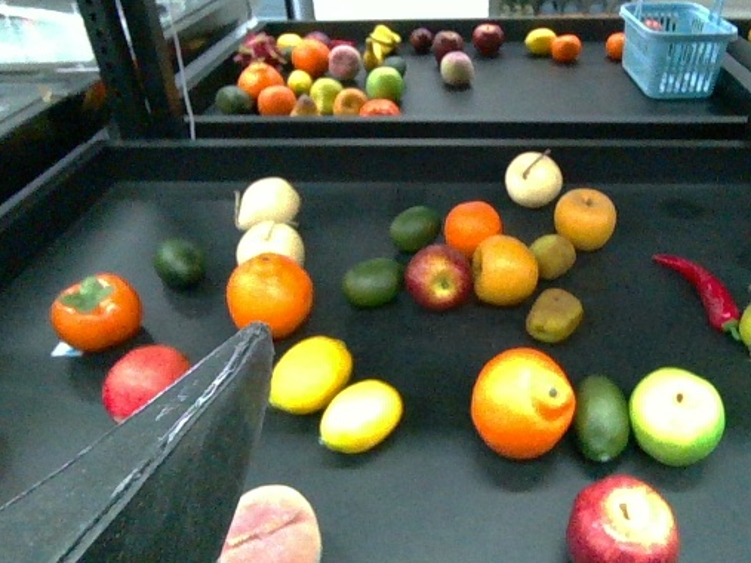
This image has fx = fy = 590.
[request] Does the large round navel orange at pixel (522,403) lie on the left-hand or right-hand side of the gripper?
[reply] right
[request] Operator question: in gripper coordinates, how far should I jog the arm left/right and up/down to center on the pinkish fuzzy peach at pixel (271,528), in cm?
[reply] 14.6 cm to the left, 34.3 cm down
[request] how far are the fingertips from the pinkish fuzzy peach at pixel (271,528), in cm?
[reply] 41.3 cm
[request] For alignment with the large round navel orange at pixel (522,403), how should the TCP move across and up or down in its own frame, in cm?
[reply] 4.5 cm to the right, 32.5 cm down
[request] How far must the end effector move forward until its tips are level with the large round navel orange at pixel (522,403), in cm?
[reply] 28.2 cm
